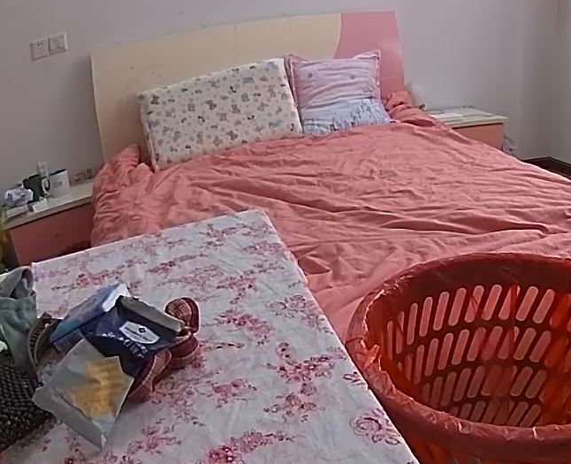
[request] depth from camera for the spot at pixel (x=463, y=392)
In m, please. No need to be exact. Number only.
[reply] 0.56
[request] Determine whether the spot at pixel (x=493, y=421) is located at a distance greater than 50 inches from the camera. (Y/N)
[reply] N
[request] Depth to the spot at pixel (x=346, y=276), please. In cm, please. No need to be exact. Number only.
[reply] 108
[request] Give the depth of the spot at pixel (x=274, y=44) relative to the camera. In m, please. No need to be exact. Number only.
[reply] 2.45
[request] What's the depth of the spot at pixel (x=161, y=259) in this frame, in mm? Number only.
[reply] 621
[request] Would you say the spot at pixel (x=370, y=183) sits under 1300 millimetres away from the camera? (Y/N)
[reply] N
